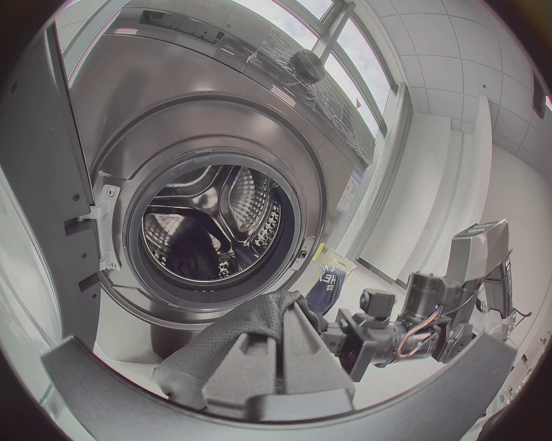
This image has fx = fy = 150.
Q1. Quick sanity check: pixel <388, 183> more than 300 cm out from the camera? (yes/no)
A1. no

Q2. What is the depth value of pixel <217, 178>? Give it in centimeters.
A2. around 44.5 cm

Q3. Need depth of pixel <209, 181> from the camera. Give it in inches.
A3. around 17.1 in

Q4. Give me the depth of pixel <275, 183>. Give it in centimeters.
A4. around 25.4 cm

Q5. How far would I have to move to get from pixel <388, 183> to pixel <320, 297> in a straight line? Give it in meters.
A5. around 1.723 m

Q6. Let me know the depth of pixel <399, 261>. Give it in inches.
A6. around 60.0 in

